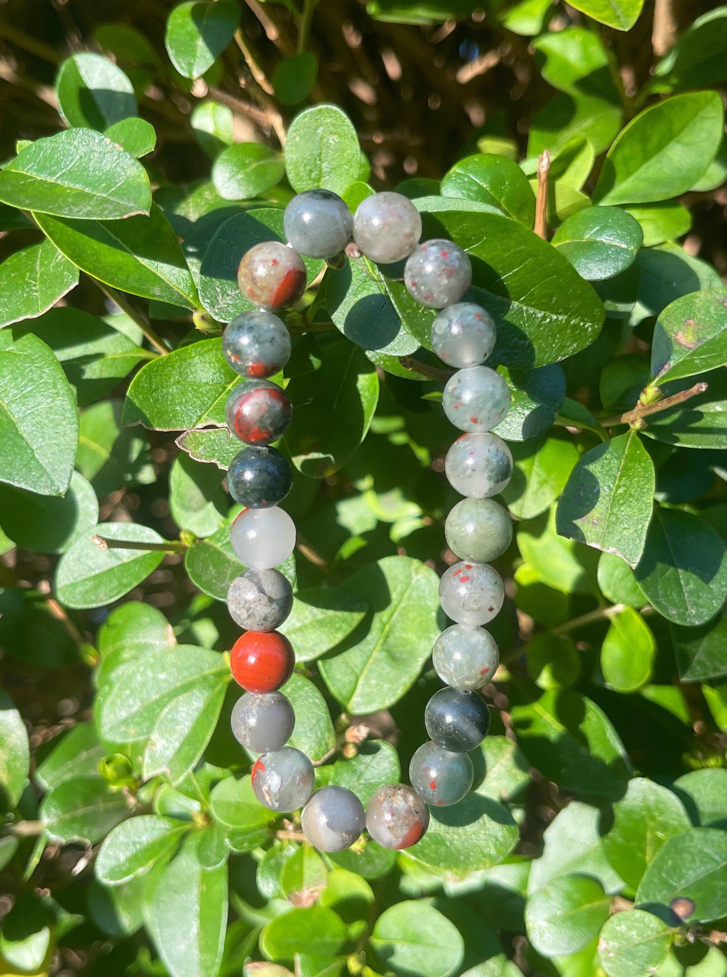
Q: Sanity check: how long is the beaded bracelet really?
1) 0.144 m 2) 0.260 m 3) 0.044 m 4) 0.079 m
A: 4)
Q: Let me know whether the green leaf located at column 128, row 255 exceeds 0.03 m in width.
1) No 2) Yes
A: 1)
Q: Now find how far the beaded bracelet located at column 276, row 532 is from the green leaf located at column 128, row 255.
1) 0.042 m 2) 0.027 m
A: 1)
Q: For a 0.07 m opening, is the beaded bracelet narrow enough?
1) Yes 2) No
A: 1)
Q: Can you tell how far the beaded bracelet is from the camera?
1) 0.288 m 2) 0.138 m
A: 2)
